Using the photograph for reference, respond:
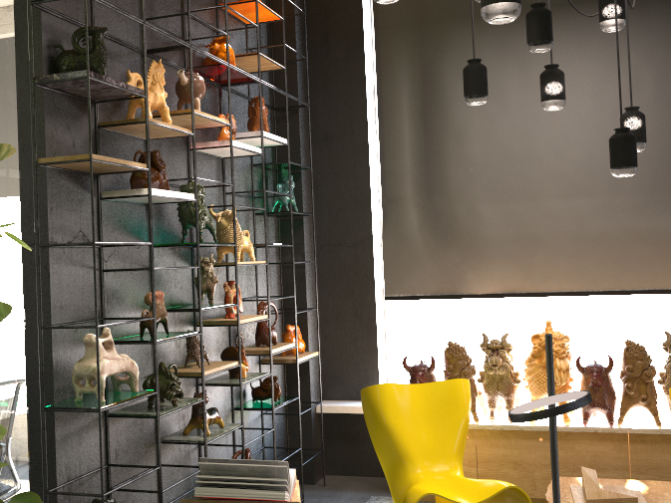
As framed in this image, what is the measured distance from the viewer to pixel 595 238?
6.14 metres

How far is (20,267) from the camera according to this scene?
354 centimetres

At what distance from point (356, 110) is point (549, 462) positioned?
2.82m

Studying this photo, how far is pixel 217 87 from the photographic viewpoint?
544 cm

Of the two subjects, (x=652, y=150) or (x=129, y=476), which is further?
(x=652, y=150)

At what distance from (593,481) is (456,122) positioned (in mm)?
2728

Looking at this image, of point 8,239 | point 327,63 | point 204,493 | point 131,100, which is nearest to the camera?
point 8,239

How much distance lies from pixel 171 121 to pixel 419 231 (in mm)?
2399

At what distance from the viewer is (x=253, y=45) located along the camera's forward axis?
6080mm

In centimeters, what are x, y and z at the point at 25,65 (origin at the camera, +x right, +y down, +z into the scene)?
(-131, -79, 363)

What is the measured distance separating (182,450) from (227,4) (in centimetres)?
273

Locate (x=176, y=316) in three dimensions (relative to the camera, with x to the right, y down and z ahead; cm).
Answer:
(-86, 35, 476)

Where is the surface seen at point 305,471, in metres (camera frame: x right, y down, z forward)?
(-0.22, 1.59, 6.40)

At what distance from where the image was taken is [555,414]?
1.97m

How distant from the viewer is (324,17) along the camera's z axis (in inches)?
262

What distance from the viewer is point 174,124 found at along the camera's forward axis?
476 centimetres

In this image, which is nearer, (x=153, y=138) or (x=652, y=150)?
(x=153, y=138)

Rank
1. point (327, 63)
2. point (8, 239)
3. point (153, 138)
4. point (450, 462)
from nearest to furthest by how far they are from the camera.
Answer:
point (8, 239)
point (153, 138)
point (450, 462)
point (327, 63)

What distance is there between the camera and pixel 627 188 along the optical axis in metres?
6.09

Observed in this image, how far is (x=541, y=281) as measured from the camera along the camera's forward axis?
6238 mm

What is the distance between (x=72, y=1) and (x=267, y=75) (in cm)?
255

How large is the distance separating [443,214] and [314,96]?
4.38ft

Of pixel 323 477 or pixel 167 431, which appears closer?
pixel 167 431
